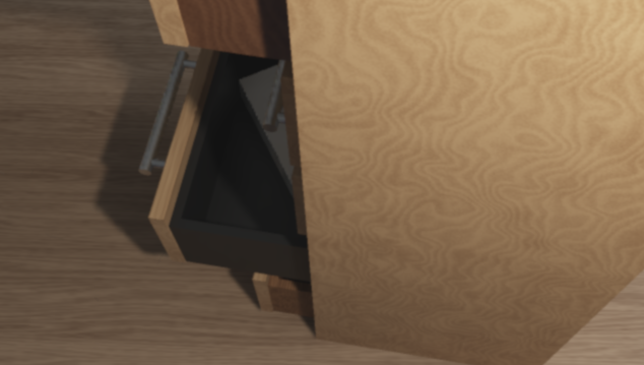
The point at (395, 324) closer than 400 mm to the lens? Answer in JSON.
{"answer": false}
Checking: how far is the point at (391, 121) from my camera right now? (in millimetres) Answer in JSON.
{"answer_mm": 370}
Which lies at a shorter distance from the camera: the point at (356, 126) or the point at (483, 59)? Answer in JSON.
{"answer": "point at (483, 59)"}
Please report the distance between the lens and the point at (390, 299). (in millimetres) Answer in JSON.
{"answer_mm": 611}
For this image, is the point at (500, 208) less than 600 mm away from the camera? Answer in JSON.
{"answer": true}
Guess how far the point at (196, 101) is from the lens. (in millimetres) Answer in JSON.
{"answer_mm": 636}
